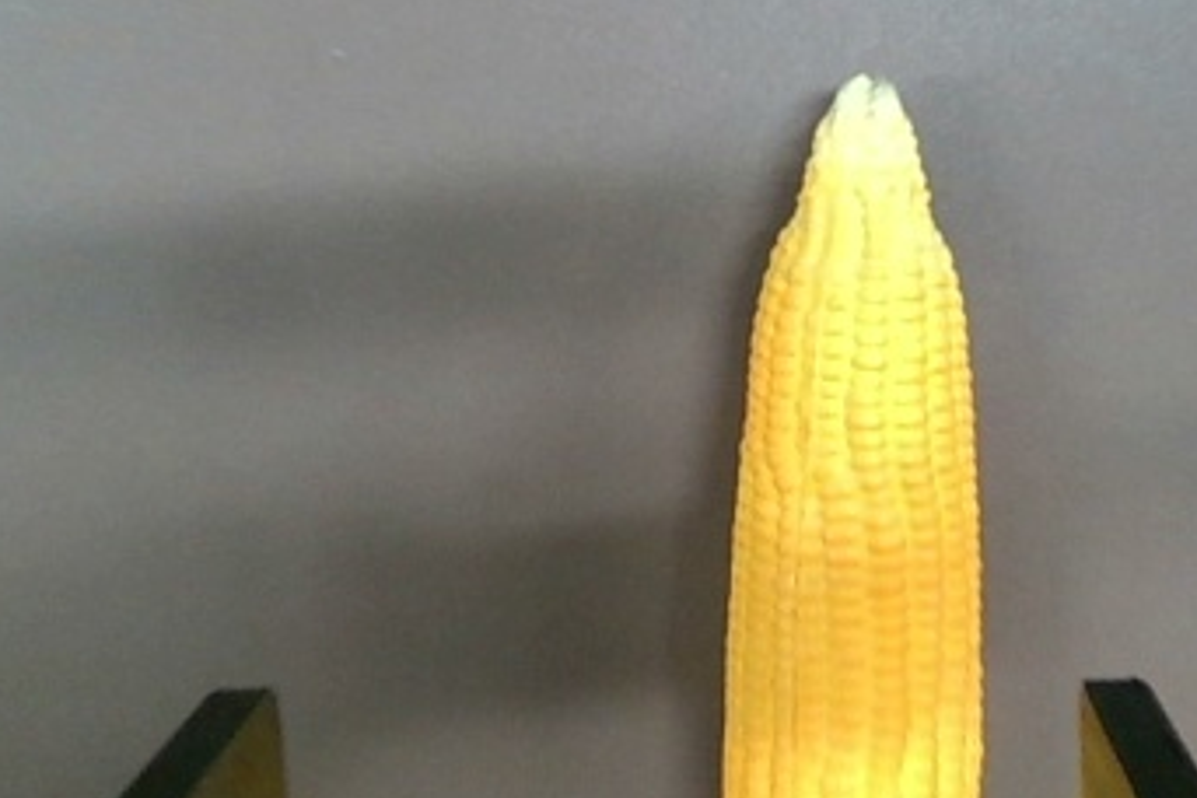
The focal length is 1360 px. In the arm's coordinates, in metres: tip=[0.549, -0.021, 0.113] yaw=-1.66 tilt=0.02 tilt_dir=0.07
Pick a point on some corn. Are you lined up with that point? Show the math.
Corn: pixel (855, 589)
Going straight down, the gripper lands at: (719, 443)
Error right in the image ≈ 0.024 m
Error up in the image ≈ -0.013 m
Image right, in the arm's axes = (cos(yaw), sin(yaw)) = (cos(-1.66), sin(-1.66)) = (-0.089, -0.996)
Image up, in the arm's axes = (-sin(yaw), cos(yaw)) = (0.996, -0.089)
Move = error right × image right + error up × image up = 0.024 × (-0.089, -0.996) + (-0.013) × (0.996, -0.089) = (-0.015, -0.023) m
Target = tip + move = (0.549, -0.021) + (-0.015, -0.023) = (0.534, -0.044) m
Distance to move = √((-0.015)² + (-0.023)²) = 0.027 m
Lined up (within 0.02 m)? 0.027 ≥ 0.02, so no
